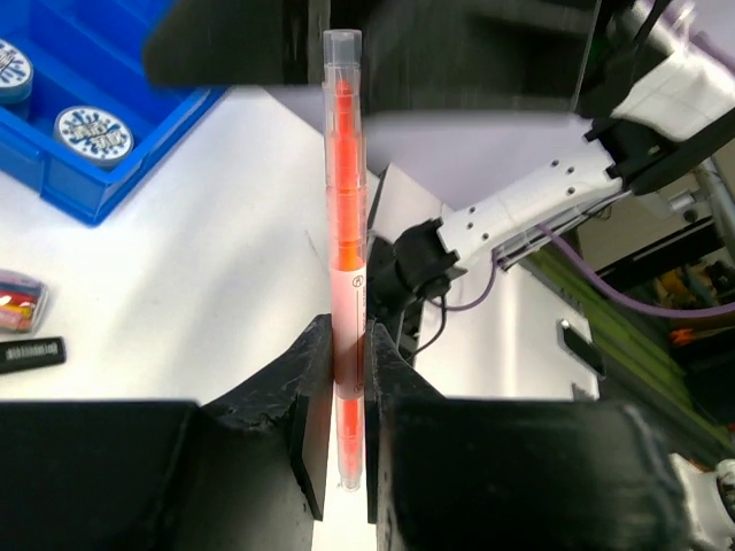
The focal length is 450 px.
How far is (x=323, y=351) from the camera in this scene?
11.3cm

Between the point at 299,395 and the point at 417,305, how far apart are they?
23.70 inches

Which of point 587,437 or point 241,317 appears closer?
point 587,437

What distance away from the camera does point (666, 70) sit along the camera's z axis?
1.003ft

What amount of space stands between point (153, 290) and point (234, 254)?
0.109m

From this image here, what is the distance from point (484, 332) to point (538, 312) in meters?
0.209

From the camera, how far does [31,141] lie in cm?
36.8

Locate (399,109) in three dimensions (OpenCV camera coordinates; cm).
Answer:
(0.6, -3.4, 8.9)

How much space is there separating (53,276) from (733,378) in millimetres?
4274

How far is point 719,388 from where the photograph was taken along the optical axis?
3.397 metres

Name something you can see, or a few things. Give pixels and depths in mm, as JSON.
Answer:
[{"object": "tray", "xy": [69, 189], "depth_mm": 414}, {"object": "pen", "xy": [347, 229], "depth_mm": 113}]

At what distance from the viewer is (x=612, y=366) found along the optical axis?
115.78 inches

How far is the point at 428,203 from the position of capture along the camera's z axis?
0.848 meters

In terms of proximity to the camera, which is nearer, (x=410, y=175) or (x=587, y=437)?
(x=587, y=437)

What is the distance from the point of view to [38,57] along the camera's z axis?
0.491 m

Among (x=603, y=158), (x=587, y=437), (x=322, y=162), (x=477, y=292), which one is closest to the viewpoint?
(x=587, y=437)

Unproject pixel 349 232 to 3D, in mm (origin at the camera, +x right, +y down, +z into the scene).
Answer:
(-4, -12, 114)

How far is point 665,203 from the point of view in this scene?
2.703ft
